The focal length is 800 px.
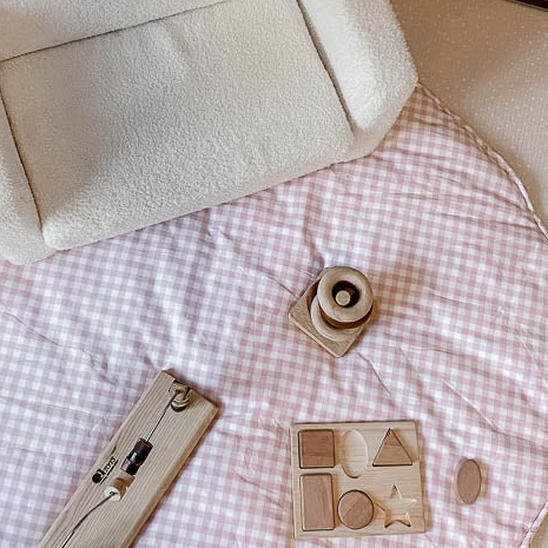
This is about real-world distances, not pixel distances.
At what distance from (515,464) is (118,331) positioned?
746 mm

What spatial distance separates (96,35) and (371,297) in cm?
65

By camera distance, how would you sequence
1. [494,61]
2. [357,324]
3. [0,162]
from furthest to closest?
[494,61] > [357,324] > [0,162]

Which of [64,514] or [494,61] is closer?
[64,514]

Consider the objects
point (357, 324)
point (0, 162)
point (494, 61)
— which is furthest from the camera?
point (494, 61)

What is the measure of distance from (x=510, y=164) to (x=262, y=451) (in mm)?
784

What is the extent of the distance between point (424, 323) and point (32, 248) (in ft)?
2.30

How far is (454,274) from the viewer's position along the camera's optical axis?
1494 millimetres

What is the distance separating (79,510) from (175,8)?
0.85 meters

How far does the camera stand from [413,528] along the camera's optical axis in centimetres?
137

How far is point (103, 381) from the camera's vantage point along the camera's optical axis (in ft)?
4.56

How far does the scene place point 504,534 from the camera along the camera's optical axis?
4.64ft

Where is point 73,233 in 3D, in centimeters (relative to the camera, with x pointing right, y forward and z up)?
(-31, 125, 6)

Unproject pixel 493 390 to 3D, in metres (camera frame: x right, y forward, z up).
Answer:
(0.40, 1.46, -0.21)

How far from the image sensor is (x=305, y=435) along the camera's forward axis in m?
1.37

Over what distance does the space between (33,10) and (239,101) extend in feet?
1.16

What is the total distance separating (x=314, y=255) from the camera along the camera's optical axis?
1.48 metres

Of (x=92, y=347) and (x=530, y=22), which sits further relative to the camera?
(x=530, y=22)

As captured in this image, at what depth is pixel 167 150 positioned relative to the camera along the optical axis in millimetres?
1282

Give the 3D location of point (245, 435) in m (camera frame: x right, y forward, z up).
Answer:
(-0.05, 1.38, -0.28)

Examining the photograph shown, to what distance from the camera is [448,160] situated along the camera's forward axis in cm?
156

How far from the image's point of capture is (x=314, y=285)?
142cm

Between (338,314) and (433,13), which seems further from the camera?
(433,13)
